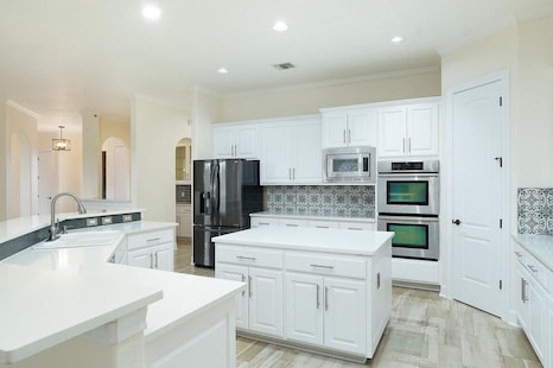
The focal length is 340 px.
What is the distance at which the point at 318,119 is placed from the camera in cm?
490

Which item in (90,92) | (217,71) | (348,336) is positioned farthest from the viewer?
(90,92)

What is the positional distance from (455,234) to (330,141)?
1.91 meters

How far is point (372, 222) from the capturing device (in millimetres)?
4333

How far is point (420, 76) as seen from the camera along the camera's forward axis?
180 inches

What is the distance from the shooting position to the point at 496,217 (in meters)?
3.17

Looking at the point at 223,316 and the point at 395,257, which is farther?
the point at 395,257

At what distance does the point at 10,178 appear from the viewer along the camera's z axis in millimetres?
6386

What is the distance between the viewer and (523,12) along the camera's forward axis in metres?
2.87

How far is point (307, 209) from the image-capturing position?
5213 millimetres

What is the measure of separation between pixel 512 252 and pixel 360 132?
2155mm

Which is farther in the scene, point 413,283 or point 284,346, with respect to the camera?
point 413,283

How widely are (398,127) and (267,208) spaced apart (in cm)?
243

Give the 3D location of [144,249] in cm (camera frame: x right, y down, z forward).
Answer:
(-124, 62, 328)

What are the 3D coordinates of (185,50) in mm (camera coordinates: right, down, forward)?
(-1011, -1498, 3878)

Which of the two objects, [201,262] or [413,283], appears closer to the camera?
[413,283]

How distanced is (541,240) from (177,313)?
2.84 meters

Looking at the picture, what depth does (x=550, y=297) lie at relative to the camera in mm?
2001

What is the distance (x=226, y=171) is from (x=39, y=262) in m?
3.25

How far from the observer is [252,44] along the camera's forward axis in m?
3.72

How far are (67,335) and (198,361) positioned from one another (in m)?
0.66

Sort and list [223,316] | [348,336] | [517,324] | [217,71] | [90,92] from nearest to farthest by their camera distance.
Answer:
[223,316]
[348,336]
[517,324]
[217,71]
[90,92]

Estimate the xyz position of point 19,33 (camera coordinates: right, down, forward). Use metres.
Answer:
(-2.48, -1.45, 3.39)
